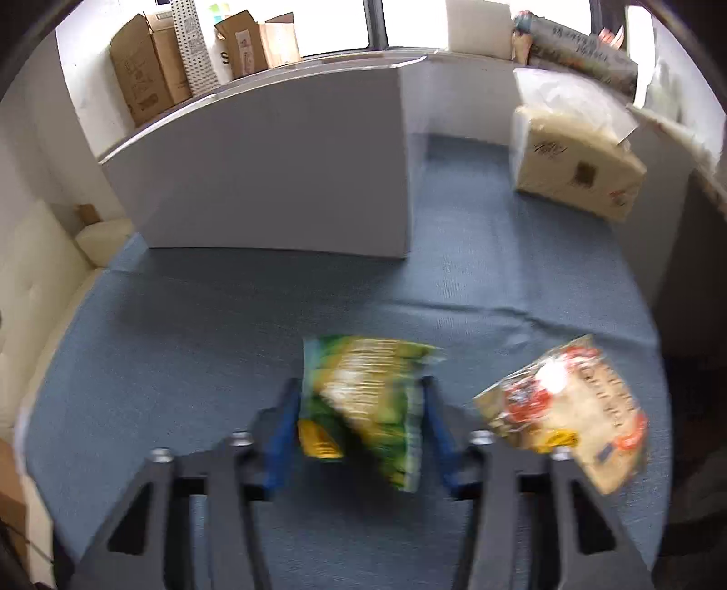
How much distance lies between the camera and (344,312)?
6.31 inches

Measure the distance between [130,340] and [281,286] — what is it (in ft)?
0.457

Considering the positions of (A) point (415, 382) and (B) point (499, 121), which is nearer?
(A) point (415, 382)

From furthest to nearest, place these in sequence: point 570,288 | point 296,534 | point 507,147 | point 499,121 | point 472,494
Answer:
point 507,147, point 499,121, point 570,288, point 296,534, point 472,494

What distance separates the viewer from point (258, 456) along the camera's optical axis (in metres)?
0.070

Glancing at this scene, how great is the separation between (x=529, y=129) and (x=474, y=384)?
0.713ft

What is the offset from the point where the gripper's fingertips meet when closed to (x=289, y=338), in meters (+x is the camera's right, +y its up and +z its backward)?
(-0.040, 0.023, -0.025)

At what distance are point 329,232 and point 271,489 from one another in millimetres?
152

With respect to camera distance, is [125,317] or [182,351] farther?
[125,317]

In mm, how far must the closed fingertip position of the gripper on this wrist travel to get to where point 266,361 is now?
56

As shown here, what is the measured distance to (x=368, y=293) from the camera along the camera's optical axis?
16.6cm

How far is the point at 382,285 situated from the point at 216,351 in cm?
11.0

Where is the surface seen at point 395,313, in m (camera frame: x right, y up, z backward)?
(0.020, 0.000, -0.156)

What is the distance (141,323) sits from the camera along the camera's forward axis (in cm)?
17.8

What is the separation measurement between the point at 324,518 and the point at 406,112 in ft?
0.630

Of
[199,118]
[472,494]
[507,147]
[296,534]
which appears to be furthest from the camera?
[507,147]

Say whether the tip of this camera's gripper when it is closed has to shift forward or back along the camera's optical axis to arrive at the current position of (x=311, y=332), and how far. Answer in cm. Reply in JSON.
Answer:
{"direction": "forward", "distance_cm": 2.6}

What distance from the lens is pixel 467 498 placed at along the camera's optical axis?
0.063 meters

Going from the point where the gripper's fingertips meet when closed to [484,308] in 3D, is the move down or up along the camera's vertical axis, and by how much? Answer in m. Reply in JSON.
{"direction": "up", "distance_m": 0.040}

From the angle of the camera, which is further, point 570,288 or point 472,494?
point 570,288

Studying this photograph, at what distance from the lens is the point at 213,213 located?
18.3cm

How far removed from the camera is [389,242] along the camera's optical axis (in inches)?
6.70

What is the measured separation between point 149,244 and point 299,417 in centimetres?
27.7

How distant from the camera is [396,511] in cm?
9.6

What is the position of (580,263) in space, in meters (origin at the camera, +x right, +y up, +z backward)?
(0.170, 0.039, -0.162)

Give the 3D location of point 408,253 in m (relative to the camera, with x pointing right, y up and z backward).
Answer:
(0.032, 0.039, -0.177)

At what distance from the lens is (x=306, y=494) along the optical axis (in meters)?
0.104
